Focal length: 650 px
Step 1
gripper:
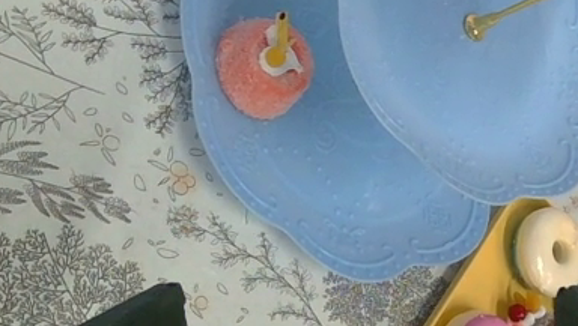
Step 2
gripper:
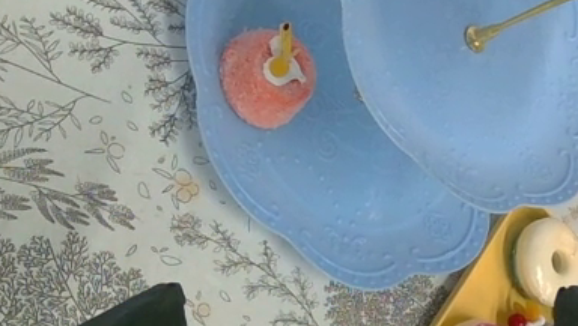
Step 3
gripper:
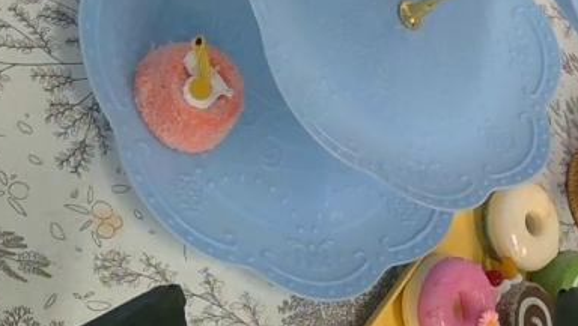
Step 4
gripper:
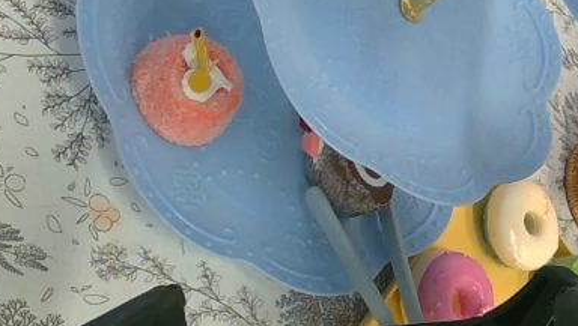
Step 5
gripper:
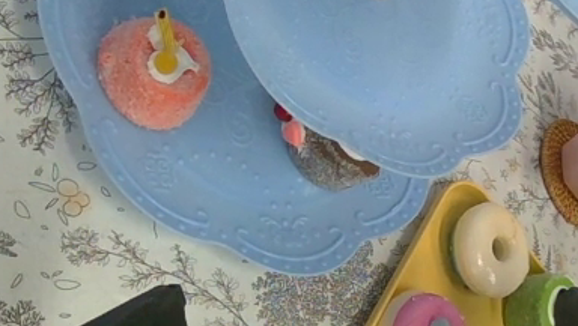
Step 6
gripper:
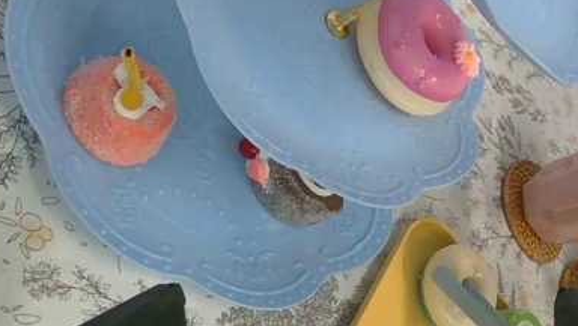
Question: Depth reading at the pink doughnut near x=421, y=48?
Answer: 32.2cm

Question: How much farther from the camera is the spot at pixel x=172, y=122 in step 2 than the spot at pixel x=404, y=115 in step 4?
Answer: 7.5cm

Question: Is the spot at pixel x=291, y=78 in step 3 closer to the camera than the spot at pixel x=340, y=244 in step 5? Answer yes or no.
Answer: yes

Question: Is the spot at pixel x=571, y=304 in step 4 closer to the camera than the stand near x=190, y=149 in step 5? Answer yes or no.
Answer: yes

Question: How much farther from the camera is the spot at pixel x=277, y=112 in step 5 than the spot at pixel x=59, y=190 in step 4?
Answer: 6.0cm

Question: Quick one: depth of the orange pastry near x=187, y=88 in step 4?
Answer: 30.9cm

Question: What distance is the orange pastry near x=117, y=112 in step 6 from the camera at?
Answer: 32.7cm

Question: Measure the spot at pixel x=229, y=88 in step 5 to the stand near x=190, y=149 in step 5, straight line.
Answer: 4.3cm

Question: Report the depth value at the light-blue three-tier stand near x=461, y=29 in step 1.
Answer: 33.4cm

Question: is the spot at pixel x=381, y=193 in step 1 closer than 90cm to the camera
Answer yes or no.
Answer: yes

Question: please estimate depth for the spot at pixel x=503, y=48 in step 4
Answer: 33.5cm

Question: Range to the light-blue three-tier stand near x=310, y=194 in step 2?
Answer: 39.0cm

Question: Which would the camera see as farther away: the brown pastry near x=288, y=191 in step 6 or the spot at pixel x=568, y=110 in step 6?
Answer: the spot at pixel x=568, y=110 in step 6

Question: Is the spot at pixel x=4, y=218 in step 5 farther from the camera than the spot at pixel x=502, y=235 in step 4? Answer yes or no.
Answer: no

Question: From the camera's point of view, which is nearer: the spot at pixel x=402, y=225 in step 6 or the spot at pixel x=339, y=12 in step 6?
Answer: the spot at pixel x=339, y=12 in step 6

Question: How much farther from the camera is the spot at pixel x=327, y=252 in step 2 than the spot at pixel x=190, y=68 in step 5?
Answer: 6.1cm

